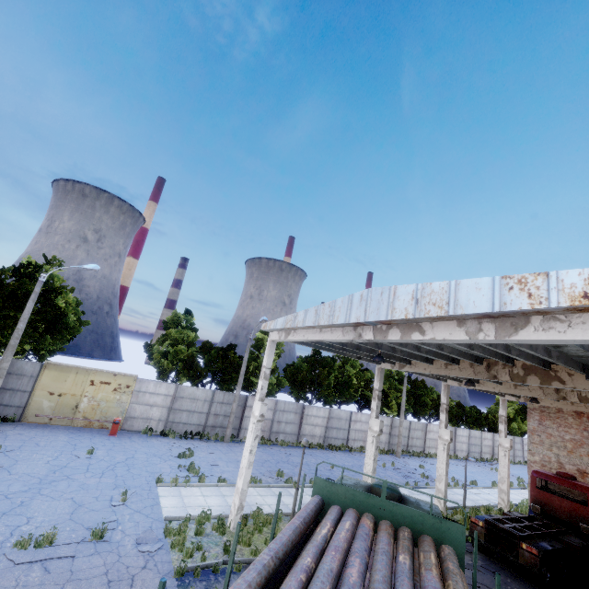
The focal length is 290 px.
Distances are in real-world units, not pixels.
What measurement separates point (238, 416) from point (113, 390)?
32.6 feet

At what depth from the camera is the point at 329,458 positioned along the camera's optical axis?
25.3 metres

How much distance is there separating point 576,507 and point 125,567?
21074 millimetres

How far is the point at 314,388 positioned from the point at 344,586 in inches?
1103

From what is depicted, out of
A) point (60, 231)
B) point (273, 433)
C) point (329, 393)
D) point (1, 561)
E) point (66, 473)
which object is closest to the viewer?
point (1, 561)

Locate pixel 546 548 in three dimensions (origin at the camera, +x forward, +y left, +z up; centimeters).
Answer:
(1228, -1050, -1061)

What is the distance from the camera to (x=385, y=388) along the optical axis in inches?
1516

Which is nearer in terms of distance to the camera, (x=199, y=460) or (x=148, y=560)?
(x=148, y=560)

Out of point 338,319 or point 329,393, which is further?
point 329,393

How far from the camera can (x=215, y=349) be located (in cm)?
2809

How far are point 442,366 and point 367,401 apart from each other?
26730 millimetres

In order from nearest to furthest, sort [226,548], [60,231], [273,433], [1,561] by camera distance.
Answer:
[1,561]
[226,548]
[273,433]
[60,231]

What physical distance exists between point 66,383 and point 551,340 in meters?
25.7

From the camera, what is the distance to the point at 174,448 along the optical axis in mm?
19516

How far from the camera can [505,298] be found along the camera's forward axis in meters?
5.00

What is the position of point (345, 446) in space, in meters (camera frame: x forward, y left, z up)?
(30.39, -5.27, -15.72)

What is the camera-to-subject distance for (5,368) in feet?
51.1

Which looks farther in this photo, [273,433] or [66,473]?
[273,433]

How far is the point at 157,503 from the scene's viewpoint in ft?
40.9

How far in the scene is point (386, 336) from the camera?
7.61 meters

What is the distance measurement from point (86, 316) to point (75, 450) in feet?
233

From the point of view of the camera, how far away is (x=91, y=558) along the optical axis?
28.6 ft

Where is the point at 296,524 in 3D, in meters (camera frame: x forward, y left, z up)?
(5.52, -0.04, -4.30)
